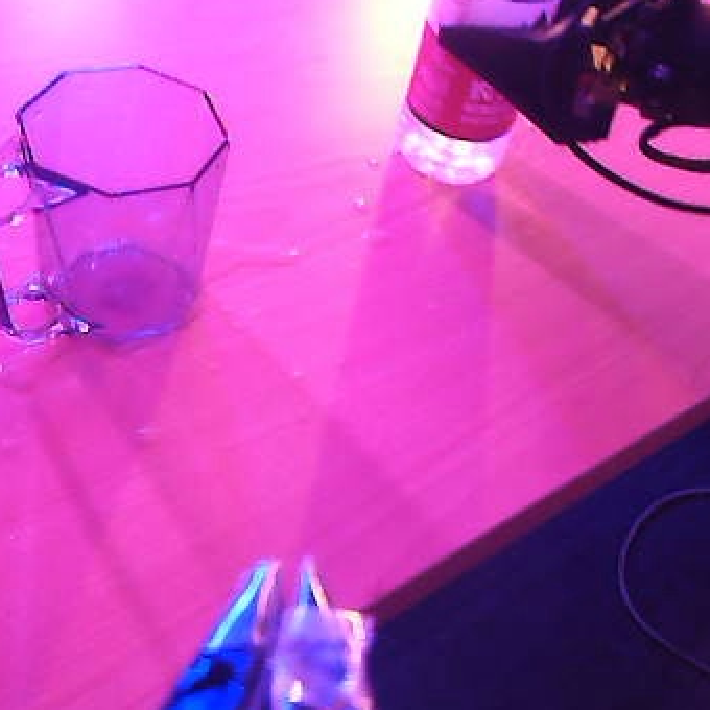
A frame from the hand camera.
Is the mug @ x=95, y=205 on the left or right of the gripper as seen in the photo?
left
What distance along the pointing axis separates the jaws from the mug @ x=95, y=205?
about 250 mm
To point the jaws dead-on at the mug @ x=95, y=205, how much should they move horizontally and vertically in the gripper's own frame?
100 mm left, 88 mm down
